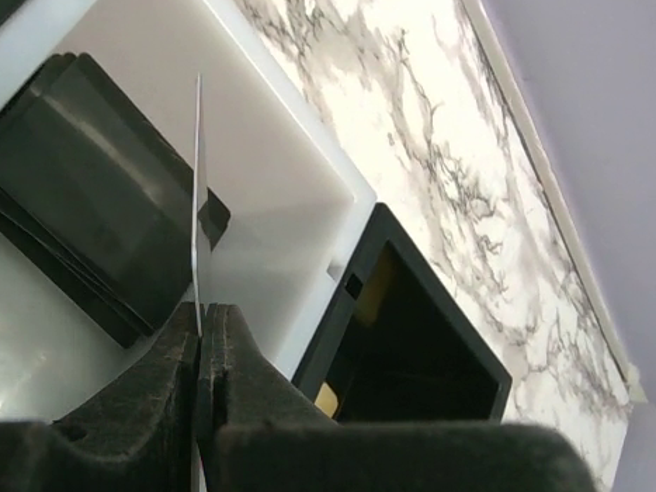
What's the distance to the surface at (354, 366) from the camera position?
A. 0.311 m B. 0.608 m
A

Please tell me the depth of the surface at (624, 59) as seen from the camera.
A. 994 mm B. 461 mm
B

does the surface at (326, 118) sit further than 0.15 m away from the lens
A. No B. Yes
B

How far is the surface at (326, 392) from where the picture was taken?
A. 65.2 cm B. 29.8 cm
B

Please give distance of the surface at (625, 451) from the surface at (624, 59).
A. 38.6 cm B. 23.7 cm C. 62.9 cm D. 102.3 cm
A

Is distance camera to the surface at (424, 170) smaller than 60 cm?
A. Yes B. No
A

